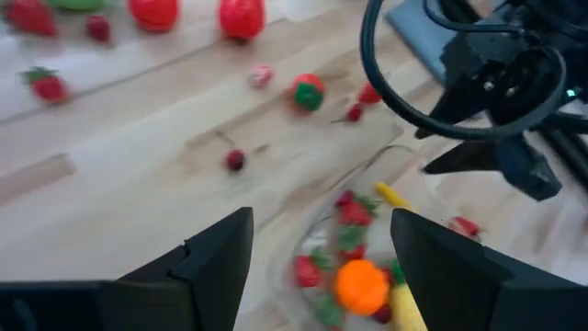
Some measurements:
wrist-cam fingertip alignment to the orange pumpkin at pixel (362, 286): right by 53 mm / down by 149 mm
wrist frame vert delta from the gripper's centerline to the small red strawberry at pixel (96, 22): up by 94 mm
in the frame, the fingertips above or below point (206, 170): below
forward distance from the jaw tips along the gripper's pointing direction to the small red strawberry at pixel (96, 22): 242 mm
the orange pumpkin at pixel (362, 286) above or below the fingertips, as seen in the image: below
